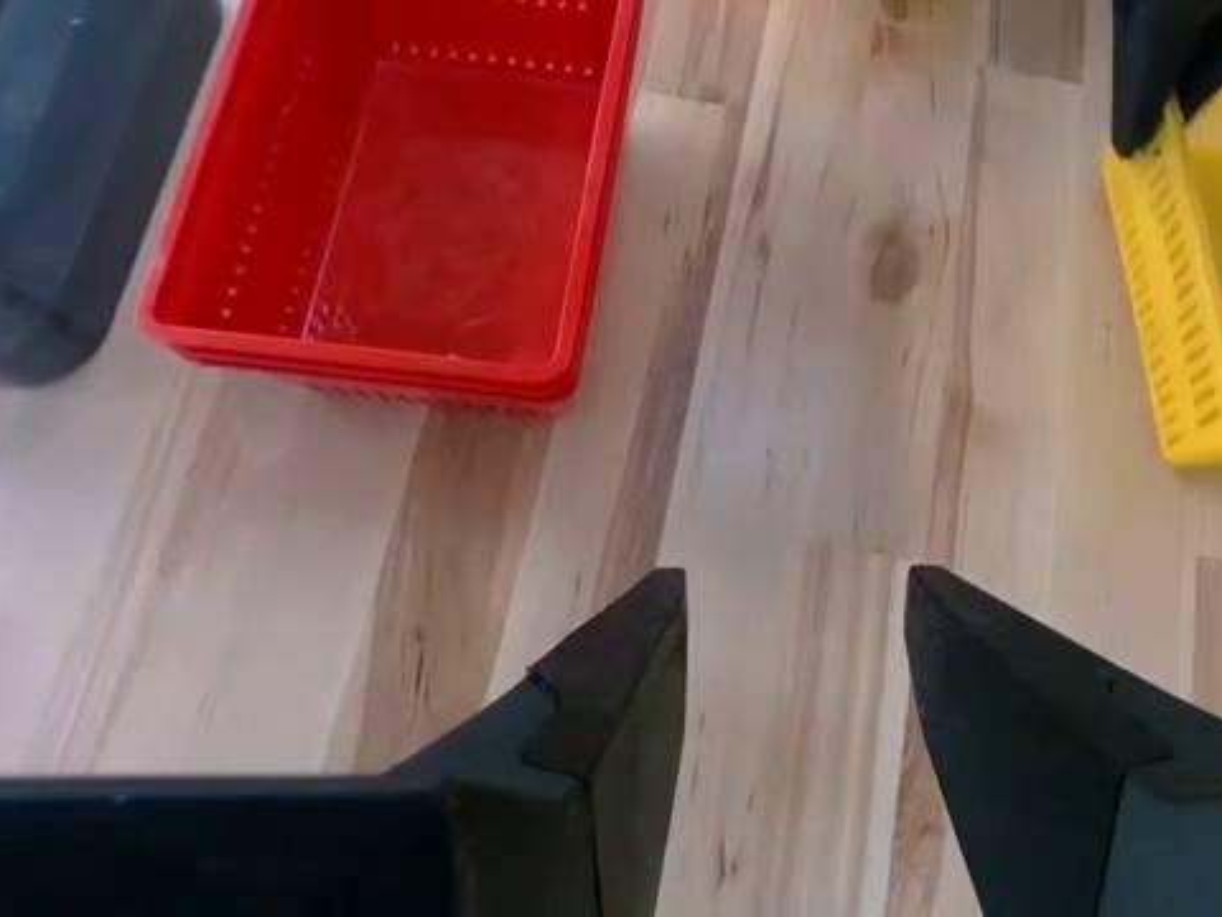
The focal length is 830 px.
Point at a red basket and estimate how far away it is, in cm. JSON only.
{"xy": [378, 258], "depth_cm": 29.0}
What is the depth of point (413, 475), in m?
0.279
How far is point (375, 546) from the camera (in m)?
0.272
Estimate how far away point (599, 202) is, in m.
0.230
